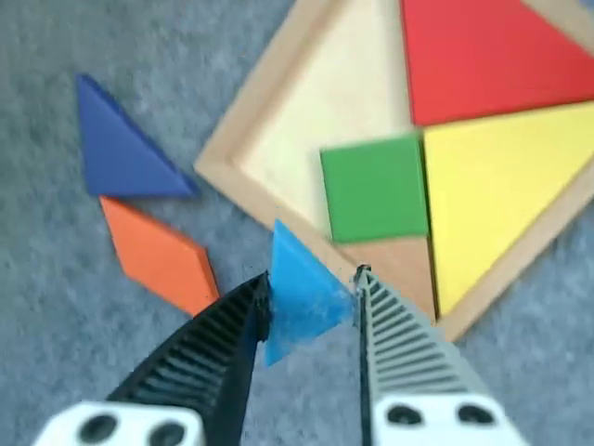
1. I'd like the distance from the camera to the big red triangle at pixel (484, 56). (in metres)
around 0.140 metres
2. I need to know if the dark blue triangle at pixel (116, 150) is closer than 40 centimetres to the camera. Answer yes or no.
yes
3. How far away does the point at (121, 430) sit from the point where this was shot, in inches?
around 2.8 inches
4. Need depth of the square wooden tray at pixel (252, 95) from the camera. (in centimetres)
around 15.6 centimetres
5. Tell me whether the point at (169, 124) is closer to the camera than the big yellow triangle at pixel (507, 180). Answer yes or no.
no
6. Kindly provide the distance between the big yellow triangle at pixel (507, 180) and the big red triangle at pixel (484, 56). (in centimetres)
around 4.2 centimetres
